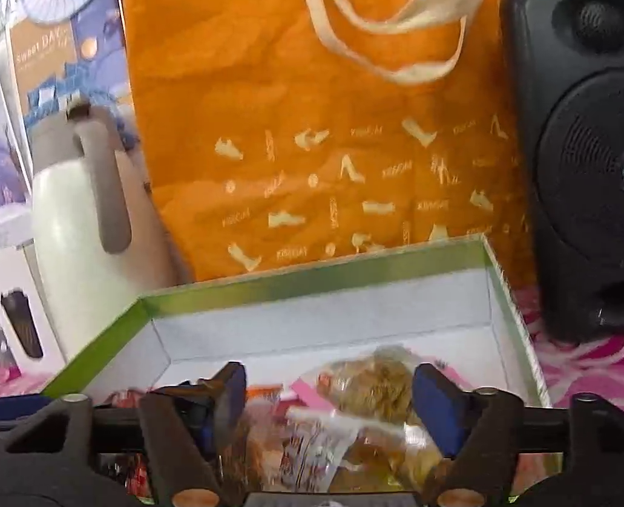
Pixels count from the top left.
(1) whether the black speaker at pixel (609, 169) is farther from the viewer than point (369, 265)
Solution: no
(2) Give me the direct distance from the green-rimmed white box at pixel (317, 343) to point (99, 54). Use cm. Just the number.
Solution: 37.3
(3) Which is nearer to us in this shot, point (16, 274) or point (284, 100)?
Solution: point (284, 100)
(4) Find the distance between the green-rimmed white box at pixel (317, 343) and the camera. Use cm. Just the number.
Solution: 33.6
(5) What distance separates point (246, 173) from the camera? Use cm. Just the number.
Solution: 33.9
